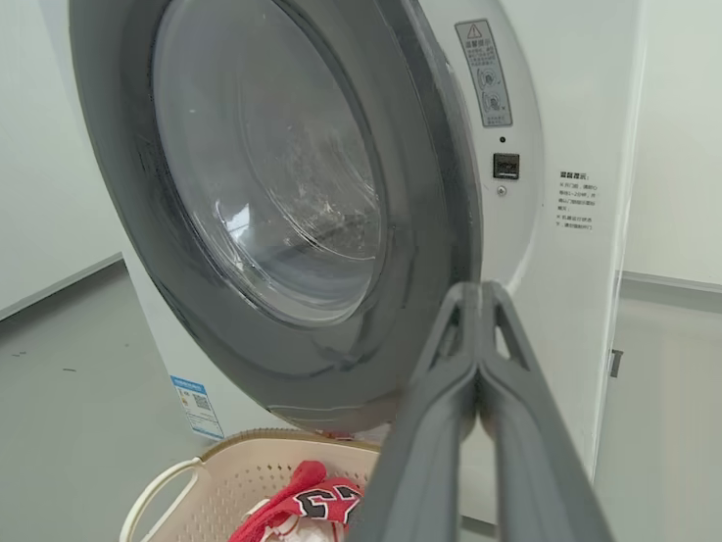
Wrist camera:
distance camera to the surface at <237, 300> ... 54.7 centimeters.
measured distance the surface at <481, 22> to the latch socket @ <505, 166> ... 10.4 centimeters.
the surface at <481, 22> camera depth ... 33.8 centimeters.
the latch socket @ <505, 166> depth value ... 37.4 centimeters.
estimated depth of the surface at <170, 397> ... 91.6 centimeters.
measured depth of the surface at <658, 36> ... 72.7 centimeters.
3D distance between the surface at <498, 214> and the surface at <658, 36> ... 60.9 centimeters.
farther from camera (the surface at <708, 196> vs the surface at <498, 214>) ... The surface at <708, 196>.
